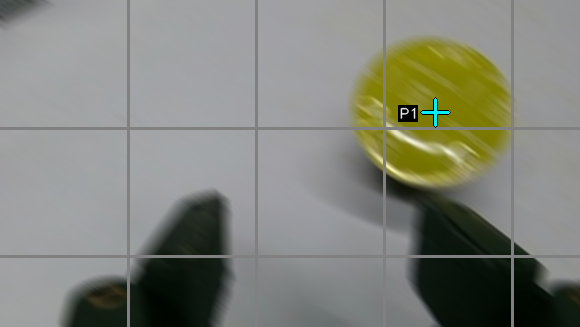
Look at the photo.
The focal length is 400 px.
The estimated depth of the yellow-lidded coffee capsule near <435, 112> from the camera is 0.14 m.
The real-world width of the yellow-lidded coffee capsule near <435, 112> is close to 0.05 m.
